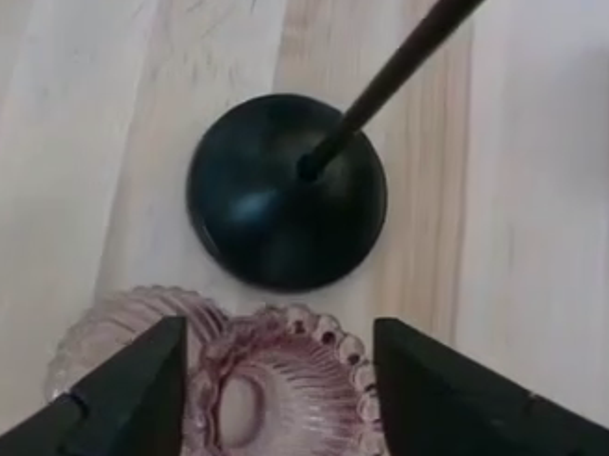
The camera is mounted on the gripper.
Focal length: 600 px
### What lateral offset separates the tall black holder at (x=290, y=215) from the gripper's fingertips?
Right: 13 mm.

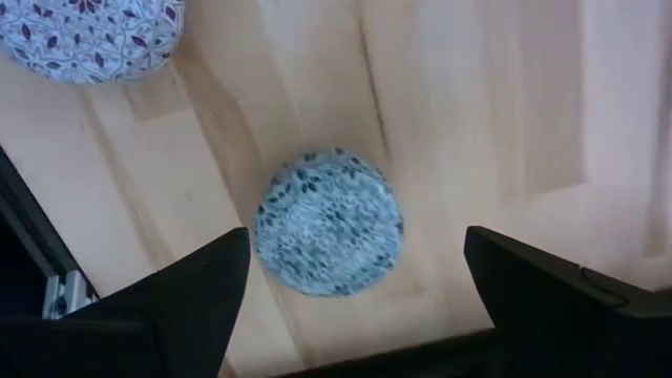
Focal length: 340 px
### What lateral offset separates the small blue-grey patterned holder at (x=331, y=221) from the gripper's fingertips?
Left: 12 mm.

